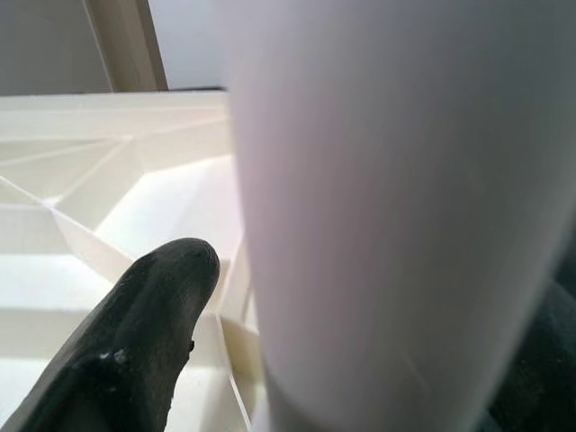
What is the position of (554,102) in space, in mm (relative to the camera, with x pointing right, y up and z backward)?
(62, 25, -83)

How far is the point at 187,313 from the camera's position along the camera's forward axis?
7.5 cm

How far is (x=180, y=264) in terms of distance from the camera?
0.081m

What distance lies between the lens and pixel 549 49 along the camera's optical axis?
79 millimetres

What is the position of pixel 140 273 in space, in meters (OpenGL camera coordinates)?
(-0.030, -0.013, -0.075)

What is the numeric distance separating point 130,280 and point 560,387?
78 mm

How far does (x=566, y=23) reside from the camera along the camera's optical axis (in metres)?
0.077

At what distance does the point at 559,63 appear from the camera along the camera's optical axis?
0.080 m

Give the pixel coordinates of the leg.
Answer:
[396, 206]

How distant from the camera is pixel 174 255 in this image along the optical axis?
0.277 ft

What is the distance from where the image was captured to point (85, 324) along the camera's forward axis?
6.4cm

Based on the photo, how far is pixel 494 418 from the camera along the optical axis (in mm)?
67
